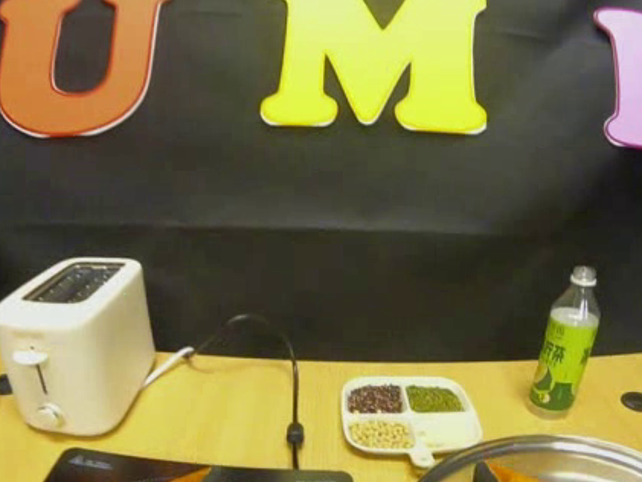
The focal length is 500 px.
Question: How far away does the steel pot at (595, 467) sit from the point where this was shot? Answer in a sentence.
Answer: The steel pot at (595, 467) appears at a camera distance of 32.4 centimetres.

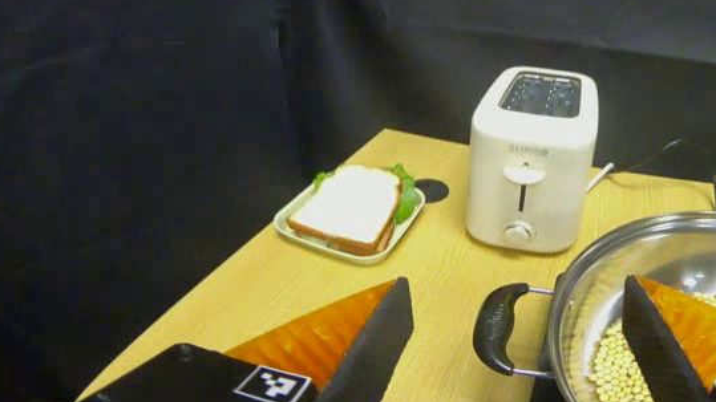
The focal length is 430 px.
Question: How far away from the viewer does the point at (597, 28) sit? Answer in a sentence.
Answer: The point at (597, 28) appears at a camera distance of 50.1 centimetres.

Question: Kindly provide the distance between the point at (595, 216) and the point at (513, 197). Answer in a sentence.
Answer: The 3D distance between the point at (595, 216) and the point at (513, 197) comes to 15.1 centimetres.

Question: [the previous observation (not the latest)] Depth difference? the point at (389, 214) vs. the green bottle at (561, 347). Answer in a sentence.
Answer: The range offset of the point at (389, 214) beyond the green bottle at (561, 347) is 25.0 centimetres.

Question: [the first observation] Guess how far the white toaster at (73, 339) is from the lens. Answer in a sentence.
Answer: The range from the camera to the white toaster at (73, 339) is 42.0 centimetres.

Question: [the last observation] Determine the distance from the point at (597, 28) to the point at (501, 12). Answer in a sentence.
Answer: In the real scene, the point at (597, 28) and the point at (501, 12) are separated by 15.3 centimetres, point to point.

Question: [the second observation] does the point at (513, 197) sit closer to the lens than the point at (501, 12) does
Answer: yes

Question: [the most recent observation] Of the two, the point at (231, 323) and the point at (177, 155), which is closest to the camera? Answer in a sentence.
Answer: From the camera's viewpoint, the closer of the point at (231, 323) and the point at (177, 155) is the point at (231, 323).

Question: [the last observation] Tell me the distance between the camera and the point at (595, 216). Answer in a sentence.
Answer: The point at (595, 216) has a depth from the camera of 44.8 centimetres.

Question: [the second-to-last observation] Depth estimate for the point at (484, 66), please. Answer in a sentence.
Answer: Measured from the camera, the point at (484, 66) is 68.4 centimetres away.

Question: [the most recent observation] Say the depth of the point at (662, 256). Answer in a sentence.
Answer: The distance from the camera to the point at (662, 256) is 27.7 centimetres.

